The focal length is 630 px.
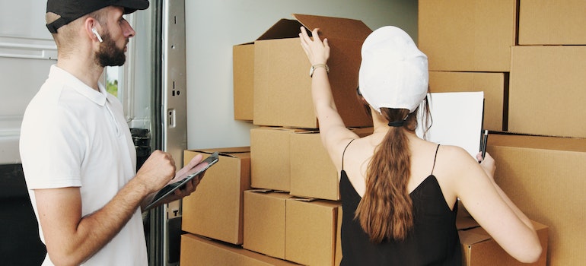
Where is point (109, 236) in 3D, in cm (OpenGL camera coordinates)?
(-42, -24, -146)

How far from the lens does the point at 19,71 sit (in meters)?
1.92

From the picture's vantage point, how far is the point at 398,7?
3344mm

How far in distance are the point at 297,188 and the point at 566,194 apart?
809mm

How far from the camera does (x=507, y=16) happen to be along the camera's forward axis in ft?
6.95

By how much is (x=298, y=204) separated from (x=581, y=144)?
88 cm

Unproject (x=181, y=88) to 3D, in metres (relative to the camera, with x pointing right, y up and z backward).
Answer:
(-0.42, 0.17, -2.36)

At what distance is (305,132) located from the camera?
2066 mm

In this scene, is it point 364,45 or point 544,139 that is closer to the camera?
point 364,45

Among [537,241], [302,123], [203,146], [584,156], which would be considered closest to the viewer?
[537,241]

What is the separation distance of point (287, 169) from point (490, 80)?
761mm

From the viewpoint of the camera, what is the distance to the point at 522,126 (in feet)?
6.80

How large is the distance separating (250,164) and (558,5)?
1144mm

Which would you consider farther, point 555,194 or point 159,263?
point 159,263

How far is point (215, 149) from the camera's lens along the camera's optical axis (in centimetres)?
240

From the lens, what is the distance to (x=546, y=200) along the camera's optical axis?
178 centimetres

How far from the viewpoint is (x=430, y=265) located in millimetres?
1402

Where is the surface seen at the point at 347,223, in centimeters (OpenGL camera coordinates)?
(13, -22, -152)

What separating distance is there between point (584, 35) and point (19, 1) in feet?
5.75

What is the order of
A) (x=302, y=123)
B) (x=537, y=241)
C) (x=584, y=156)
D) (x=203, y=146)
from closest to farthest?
(x=537, y=241) → (x=584, y=156) → (x=302, y=123) → (x=203, y=146)

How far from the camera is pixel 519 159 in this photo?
1.82 metres

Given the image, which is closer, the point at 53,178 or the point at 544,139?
the point at 53,178

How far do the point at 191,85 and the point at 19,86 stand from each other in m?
0.65
